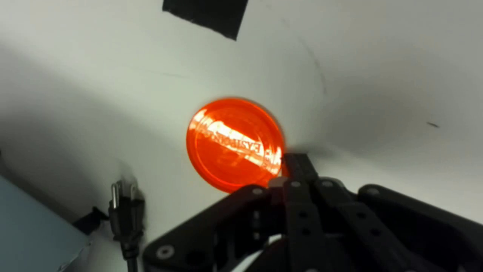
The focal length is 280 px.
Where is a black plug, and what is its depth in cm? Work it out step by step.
Pixel: (126, 206)
Opposite edges: (111, 225), (142, 227)
Size in the image = sqrt((142 - 111)^2 + (227 - 225)^2) = 31 px
Real size ≈ 2.3 cm
Depth = focal length * real size / size in the image = 280 * 2.3 / 31 = 20.8 cm
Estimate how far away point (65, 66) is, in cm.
20.6
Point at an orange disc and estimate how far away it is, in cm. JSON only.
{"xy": [234, 136], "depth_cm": 17.9}
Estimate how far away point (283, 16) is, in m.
0.15
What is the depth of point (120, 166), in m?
0.22
